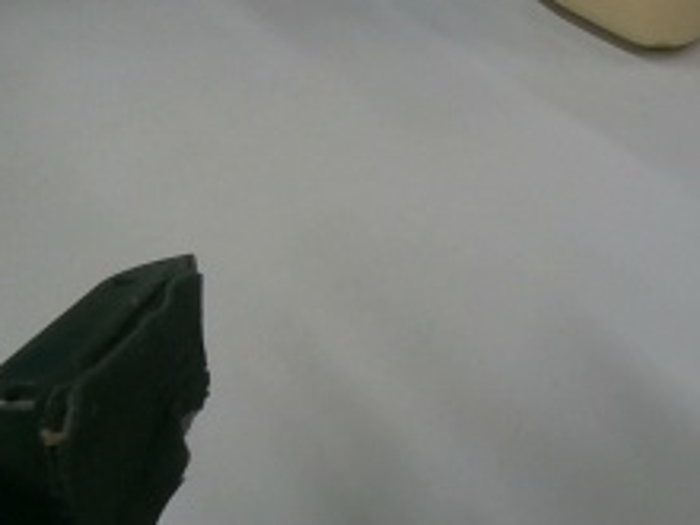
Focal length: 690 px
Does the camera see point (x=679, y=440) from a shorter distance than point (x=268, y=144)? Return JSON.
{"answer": true}

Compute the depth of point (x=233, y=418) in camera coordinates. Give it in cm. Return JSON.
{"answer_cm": 18.4}

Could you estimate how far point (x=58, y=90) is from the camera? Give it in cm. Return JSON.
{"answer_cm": 27.5}

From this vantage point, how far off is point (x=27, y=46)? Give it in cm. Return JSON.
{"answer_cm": 29.5}

